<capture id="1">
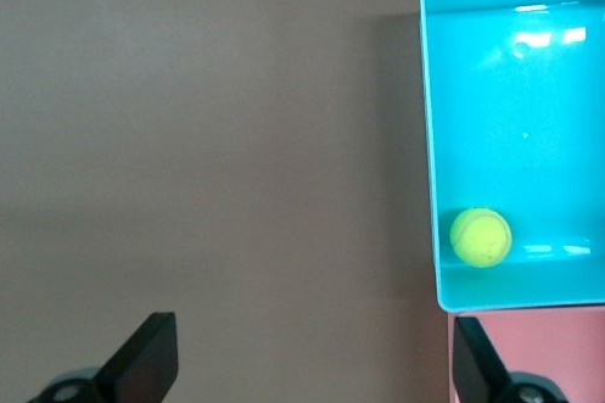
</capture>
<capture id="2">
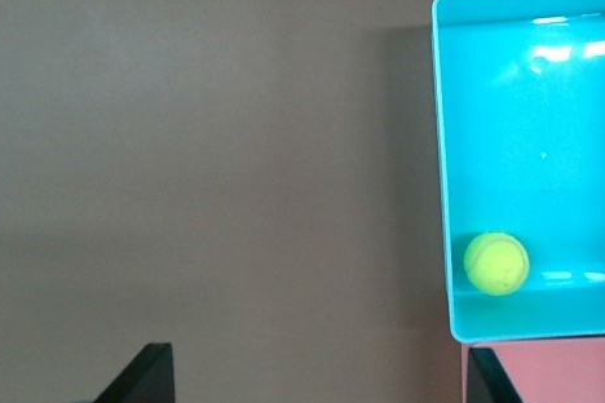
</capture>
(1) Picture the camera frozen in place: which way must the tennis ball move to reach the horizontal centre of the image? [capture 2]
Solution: left
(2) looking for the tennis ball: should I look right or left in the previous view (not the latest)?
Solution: right
